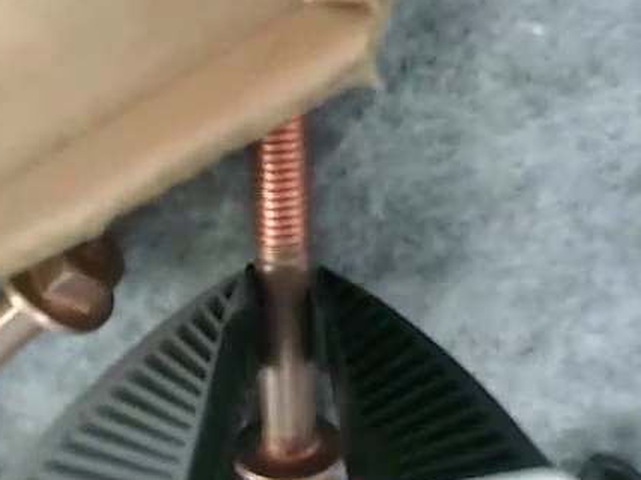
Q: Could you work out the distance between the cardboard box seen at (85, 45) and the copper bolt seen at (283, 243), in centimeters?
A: 4.6 cm
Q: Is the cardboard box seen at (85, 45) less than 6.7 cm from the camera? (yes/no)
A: no
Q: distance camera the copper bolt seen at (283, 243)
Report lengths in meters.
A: 0.114 m
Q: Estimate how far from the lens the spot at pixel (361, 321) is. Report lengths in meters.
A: 0.110 m
